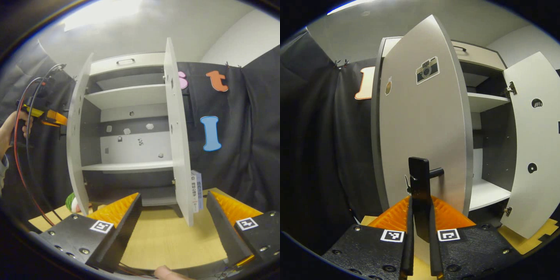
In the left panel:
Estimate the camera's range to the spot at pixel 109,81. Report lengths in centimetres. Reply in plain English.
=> The distance between the lens and the spot at pixel 109,81 is 75.5 cm.
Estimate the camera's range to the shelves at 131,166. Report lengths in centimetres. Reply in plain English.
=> The distance between the lens and the shelves at 131,166 is 56.3 cm.
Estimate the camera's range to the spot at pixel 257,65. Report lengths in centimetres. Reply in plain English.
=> The distance between the lens and the spot at pixel 257,65 is 51.6 cm.
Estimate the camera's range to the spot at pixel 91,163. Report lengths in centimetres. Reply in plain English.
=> The distance between the lens and the spot at pixel 91,163 is 70.8 cm.
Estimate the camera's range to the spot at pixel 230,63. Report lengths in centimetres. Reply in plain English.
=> The distance between the lens and the spot at pixel 230,63 is 96.8 cm.
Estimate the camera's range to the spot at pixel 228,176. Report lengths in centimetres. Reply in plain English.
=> The distance between the lens and the spot at pixel 228,176 is 80.2 cm.
